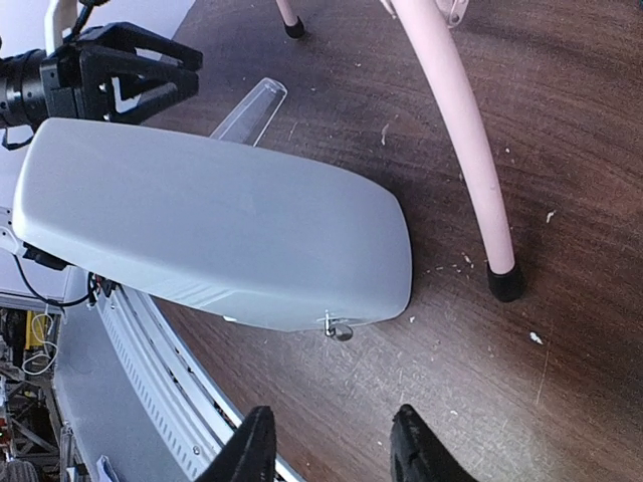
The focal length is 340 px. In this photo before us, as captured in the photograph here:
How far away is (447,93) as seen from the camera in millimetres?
100

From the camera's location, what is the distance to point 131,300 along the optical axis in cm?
41.8

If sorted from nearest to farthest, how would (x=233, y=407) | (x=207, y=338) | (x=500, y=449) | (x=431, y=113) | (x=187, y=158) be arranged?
(x=187, y=158) < (x=500, y=449) < (x=431, y=113) < (x=233, y=407) < (x=207, y=338)

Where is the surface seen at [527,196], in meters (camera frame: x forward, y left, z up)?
(0.175, -0.118, 0.025)

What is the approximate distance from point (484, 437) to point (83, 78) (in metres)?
0.315

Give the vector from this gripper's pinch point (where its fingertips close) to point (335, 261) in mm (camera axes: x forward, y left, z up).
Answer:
(70, -2, 44)

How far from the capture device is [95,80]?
15.6cm

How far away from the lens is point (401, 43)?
246 mm

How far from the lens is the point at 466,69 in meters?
0.210

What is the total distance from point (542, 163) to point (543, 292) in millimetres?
76

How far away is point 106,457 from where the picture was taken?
416mm

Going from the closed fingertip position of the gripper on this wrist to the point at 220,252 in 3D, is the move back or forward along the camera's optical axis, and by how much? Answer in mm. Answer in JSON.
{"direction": "forward", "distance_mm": 37}

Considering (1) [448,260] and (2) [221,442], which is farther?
(2) [221,442]

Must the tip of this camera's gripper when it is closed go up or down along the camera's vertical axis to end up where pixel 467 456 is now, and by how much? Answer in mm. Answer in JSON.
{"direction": "down", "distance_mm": 75}

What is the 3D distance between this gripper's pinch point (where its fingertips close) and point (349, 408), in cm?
13.6

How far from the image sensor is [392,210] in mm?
203

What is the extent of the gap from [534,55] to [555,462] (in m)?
0.257

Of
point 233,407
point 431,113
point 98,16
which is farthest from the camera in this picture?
point 98,16

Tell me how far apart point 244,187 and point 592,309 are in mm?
188

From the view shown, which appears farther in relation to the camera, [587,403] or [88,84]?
[88,84]

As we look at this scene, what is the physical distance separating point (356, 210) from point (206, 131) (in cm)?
28.6

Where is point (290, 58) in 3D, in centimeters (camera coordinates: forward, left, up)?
(32.2, 3.7, 18.8)

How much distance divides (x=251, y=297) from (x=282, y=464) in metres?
0.181

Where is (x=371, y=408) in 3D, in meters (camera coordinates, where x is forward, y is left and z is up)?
(0.204, -0.029, -0.112)

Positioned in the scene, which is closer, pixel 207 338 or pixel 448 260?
pixel 448 260

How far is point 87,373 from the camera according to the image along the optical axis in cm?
49.2

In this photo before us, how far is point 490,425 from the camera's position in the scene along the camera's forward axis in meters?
0.160
